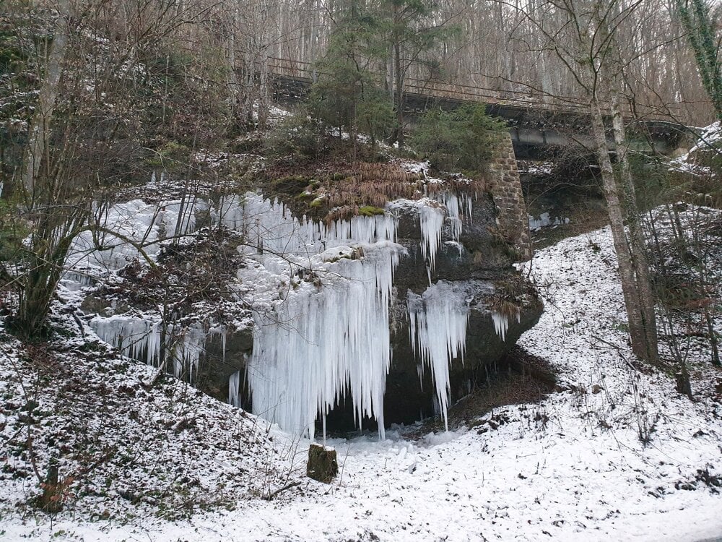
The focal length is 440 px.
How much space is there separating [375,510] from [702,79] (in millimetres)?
9547

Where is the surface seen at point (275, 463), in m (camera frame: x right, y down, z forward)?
(-1.09, 2.46, 5.64)

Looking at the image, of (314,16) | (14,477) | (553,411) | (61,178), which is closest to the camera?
(14,477)

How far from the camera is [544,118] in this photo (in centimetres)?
1433

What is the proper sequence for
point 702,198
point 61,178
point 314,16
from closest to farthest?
point 61,178 → point 702,198 → point 314,16

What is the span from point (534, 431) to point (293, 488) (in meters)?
3.64

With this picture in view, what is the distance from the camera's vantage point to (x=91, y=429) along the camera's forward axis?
4852 mm

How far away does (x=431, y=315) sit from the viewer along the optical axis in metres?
7.55

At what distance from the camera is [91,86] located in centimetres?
606

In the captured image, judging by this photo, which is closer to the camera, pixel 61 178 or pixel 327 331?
pixel 61 178

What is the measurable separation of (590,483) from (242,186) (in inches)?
285

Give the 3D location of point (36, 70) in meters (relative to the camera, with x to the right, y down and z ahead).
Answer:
(-3.92, -2.42, 5.32)

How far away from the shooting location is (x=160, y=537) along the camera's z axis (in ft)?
12.6

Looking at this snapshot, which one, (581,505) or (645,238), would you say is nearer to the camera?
(581,505)

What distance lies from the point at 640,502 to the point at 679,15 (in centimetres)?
936

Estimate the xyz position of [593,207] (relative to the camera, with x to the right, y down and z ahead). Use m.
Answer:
(8.12, -2.21, 15.41)

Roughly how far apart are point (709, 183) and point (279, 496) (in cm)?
1091

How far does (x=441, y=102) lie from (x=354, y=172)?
6509 mm

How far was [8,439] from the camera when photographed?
4359 millimetres

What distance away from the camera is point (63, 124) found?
5.61 metres

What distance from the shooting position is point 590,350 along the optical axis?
28.7 ft

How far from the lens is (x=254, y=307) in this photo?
692 cm

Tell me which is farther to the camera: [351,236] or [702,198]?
[702,198]
